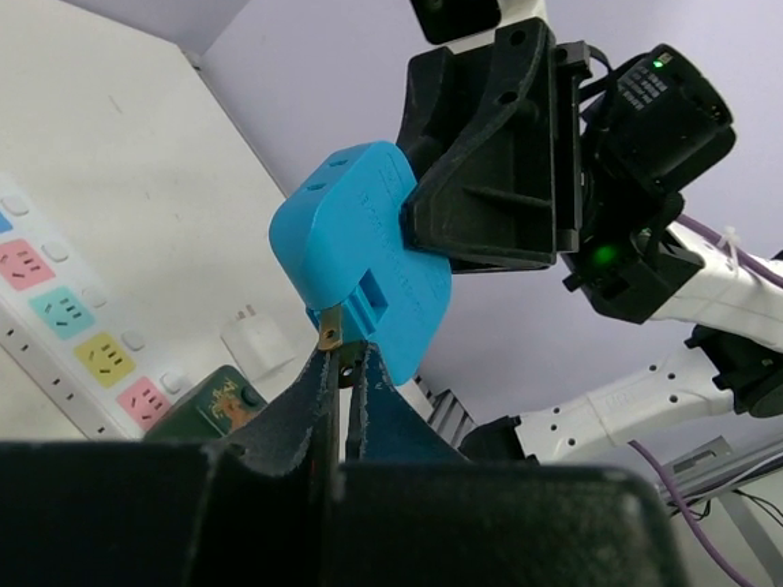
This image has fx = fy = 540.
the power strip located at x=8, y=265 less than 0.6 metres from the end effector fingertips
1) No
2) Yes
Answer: 2)
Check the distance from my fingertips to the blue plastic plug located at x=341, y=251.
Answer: 0.03 metres
